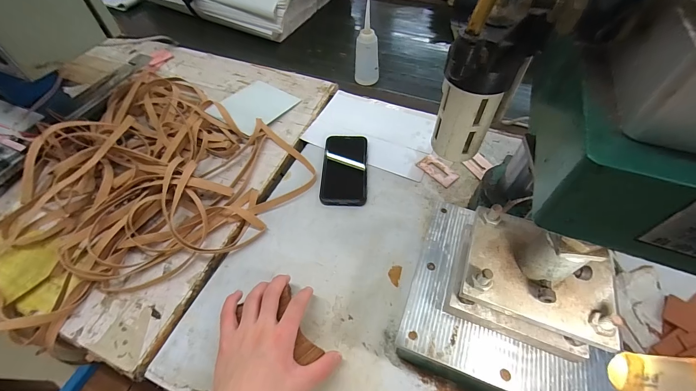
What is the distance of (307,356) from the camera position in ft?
1.09

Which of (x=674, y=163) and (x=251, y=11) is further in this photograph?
(x=251, y=11)

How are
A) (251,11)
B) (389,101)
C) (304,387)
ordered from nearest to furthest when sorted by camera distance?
(304,387)
(389,101)
(251,11)

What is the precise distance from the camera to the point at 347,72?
73.6 cm

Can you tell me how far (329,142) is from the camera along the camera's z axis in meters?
0.56

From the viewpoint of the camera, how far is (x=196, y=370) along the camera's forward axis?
0.36m

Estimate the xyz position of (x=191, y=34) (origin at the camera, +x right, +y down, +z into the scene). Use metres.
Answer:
(-0.509, -0.526, 1.003)

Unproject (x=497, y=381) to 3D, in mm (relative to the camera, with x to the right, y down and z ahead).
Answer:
(138, 172, 285)

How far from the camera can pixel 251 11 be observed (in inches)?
31.16

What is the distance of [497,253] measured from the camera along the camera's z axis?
0.956 feet

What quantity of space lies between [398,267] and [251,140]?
0.34 metres

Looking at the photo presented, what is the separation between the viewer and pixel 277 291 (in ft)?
1.19

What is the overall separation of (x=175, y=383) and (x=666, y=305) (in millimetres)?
614

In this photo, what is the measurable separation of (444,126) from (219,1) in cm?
78.6

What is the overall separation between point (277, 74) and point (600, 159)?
0.69 meters

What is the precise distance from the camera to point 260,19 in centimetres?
79.5

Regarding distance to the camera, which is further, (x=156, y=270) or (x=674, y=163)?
(x=156, y=270)

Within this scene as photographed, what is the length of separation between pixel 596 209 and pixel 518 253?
18.4 centimetres

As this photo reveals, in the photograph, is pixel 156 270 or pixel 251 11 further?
pixel 251 11

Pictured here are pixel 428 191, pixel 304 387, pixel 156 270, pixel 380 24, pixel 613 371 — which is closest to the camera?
pixel 613 371

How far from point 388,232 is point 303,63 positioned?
20.68 inches

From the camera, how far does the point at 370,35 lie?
633mm

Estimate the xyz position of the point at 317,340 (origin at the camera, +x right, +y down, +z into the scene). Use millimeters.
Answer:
(-38, 179, 379)
